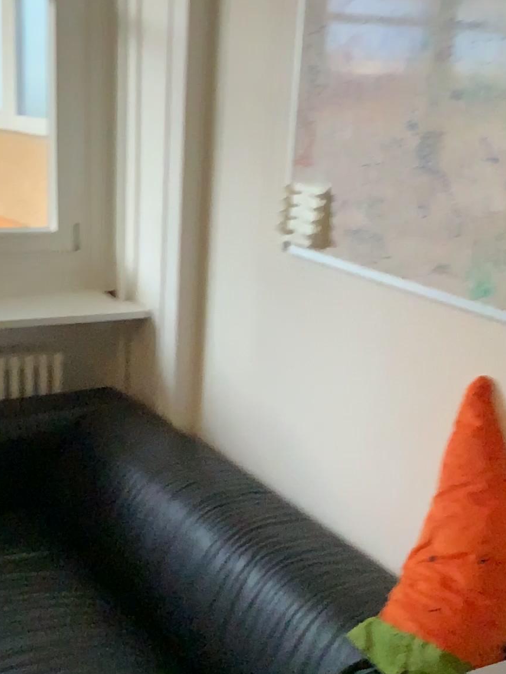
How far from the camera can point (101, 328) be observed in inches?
121

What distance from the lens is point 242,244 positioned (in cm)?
246

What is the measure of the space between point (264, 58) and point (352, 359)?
0.78 m

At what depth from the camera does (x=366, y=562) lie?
192cm

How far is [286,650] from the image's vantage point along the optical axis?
5.94ft

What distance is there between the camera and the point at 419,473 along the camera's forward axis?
190 centimetres

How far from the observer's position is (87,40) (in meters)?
3.35

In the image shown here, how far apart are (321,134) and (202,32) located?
60 centimetres

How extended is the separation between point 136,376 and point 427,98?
5.44 feet

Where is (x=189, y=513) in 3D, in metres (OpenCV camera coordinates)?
(-0.15, 0.41, 2.16)

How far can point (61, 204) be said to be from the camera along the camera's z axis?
11.7 feet

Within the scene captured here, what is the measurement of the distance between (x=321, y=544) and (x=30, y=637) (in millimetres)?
652

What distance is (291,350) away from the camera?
229 centimetres

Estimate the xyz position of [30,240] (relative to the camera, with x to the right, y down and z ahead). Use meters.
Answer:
(-0.73, -0.32, 3.07)

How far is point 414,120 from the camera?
1803mm

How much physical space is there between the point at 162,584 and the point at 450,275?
39.3 inches

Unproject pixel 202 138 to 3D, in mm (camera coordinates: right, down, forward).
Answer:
(-135, -529, 2533)
